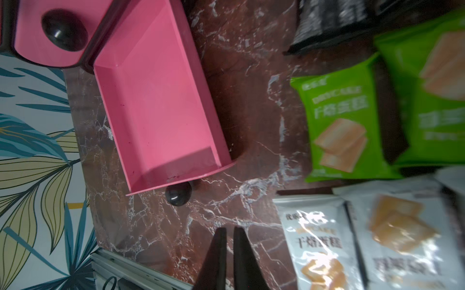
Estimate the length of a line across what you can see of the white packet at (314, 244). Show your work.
Physical span ≈ 4.7 cm
Opposite edges: (288, 250), (351, 236)
Apparent span = sqrt((351 - 288)^2 + (250 - 236)^2) = 65 px
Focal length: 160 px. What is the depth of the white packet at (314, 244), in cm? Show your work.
Depth = focal length * physical span / apparent span = 160 * 4.7 / 65 = 11.6 cm
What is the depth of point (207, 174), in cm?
13.6
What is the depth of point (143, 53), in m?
0.219
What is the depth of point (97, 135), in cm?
37.6
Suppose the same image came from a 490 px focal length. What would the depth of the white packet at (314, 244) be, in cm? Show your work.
Depth = focal length * physical span / apparent span = 490 * 4.7 / 65 = 35.4 cm
